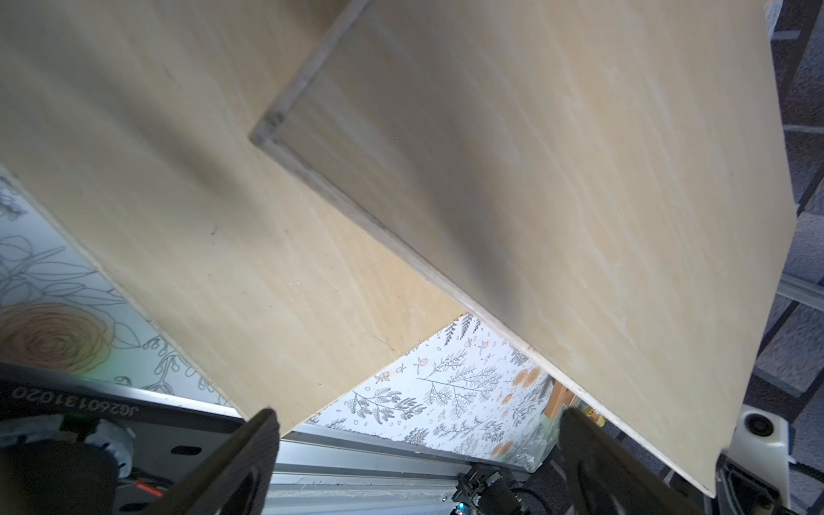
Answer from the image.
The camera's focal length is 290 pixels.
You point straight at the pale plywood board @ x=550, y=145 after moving 47 mm right and 74 mm up.
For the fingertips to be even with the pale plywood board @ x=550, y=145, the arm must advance 46 mm.
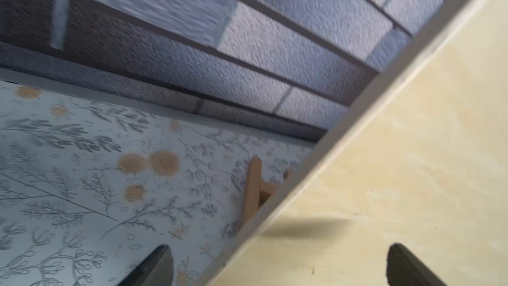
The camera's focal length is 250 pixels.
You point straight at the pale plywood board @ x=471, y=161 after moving 74 mm right and 30 mm up.
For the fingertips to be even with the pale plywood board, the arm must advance 15 mm.
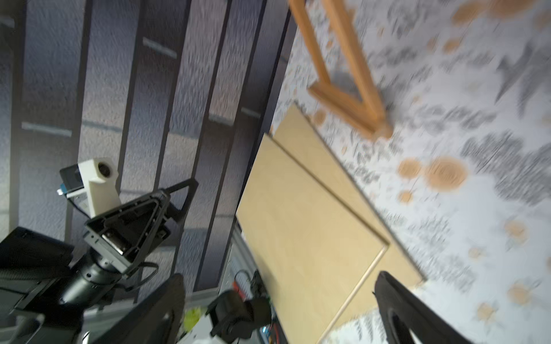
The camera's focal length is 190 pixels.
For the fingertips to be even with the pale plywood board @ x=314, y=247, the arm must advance 225 mm.
